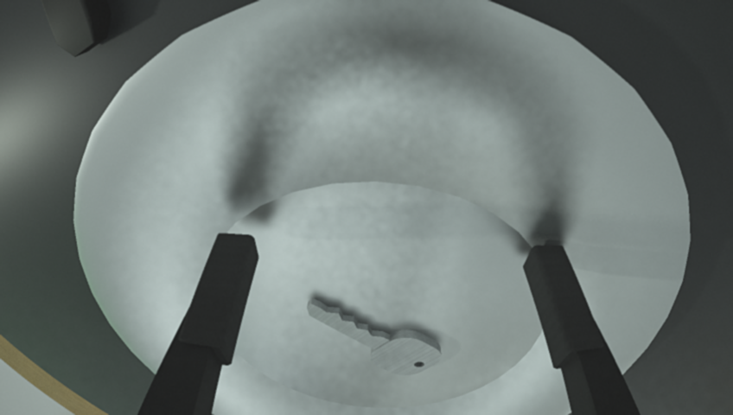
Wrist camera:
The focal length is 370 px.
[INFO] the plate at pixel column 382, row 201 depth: 9.5 centimeters
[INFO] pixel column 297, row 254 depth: 10.7 centimeters
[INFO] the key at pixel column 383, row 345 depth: 12.4 centimeters
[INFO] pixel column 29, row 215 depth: 11.6 centimeters
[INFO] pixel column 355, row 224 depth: 9.9 centimeters
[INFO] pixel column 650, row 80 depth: 7.2 centimeters
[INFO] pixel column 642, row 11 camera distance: 6.3 centimeters
